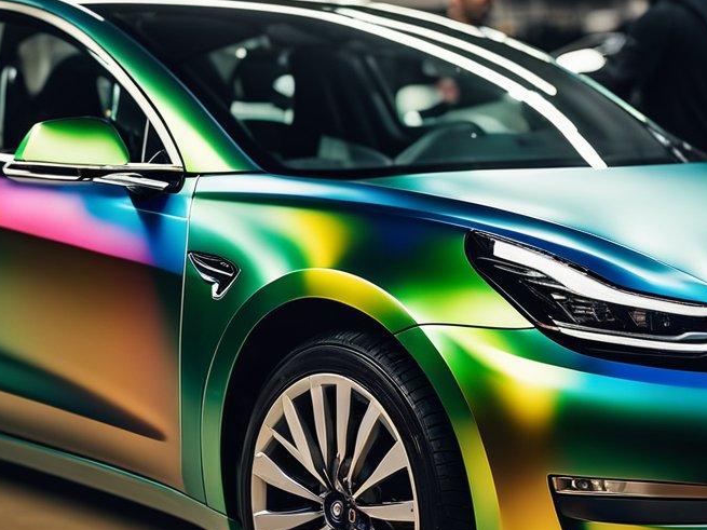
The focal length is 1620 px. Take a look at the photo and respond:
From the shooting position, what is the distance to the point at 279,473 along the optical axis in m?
3.02

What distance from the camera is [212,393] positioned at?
317cm

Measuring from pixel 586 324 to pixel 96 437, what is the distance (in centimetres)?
131

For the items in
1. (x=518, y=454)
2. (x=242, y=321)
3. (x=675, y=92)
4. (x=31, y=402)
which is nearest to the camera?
(x=518, y=454)

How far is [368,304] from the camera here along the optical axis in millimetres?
2814

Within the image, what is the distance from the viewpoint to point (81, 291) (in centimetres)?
349

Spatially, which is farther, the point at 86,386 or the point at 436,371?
the point at 86,386

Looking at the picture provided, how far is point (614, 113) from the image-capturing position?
4.01m

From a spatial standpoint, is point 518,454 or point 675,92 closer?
point 518,454

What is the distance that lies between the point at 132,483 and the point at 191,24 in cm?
119

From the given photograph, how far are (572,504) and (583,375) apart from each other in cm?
21

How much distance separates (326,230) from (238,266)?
229mm

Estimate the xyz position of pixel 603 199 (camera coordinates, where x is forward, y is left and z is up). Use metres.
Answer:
(3.05, -0.47, 0.12)

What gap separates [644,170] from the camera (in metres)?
3.41

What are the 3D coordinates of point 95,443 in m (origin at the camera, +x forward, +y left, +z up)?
(3.52, 0.56, -0.39)

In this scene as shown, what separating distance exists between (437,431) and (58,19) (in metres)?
1.68

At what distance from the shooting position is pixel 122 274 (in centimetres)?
339

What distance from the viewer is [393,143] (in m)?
4.14

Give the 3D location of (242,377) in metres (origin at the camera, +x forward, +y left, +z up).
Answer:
(3.14, 0.22, -0.22)

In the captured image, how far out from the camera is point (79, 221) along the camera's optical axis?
3508 millimetres

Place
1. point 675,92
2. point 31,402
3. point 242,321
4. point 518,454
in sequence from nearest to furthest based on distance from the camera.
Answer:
point 518,454 < point 242,321 < point 31,402 < point 675,92

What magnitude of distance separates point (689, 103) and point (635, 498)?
3.34m

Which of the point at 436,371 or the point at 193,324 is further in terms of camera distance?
the point at 193,324
